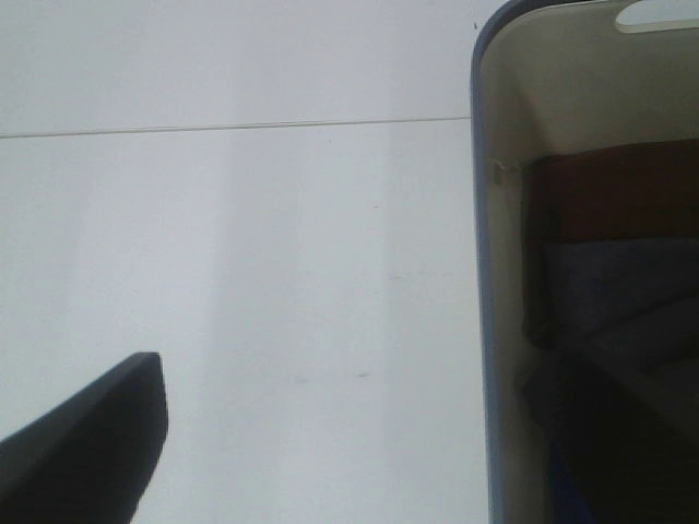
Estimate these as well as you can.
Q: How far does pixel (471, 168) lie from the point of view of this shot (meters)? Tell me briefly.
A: In camera coordinates, pixel (471, 168) has a depth of 0.479 meters.
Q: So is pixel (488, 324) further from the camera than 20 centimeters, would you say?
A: yep
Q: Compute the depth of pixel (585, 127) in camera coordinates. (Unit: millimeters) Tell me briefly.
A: Measured from the camera, pixel (585, 127) is 411 millimeters away.
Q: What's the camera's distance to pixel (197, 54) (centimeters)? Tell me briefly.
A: The estimated depth of pixel (197, 54) from the camera is 56.2 centimeters.
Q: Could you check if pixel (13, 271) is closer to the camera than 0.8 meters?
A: yep
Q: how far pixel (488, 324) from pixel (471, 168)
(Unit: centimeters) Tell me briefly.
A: The distance from pixel (488, 324) to pixel (471, 168) is 26.1 centimeters.
